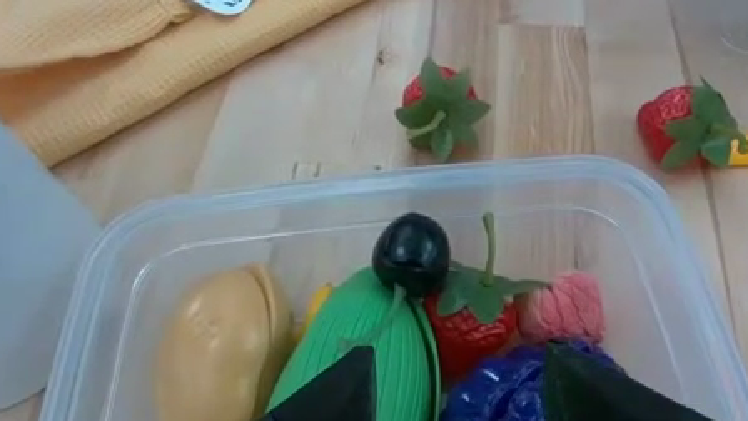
Q1. Looking at this photo, what's the depth of the cloth near (64, 42)? Answer in centimeters.
A1. approx. 26.3 cm

Q2. Would the gripper have to move left or right to meet the cloth near (64, 42)?
A2. left

Q3. Vertically, in the tool's frame, how far is it from the tool tip's line to the cloth near (64, 42)? Answer in centimeters.
A3. 7.2 cm up

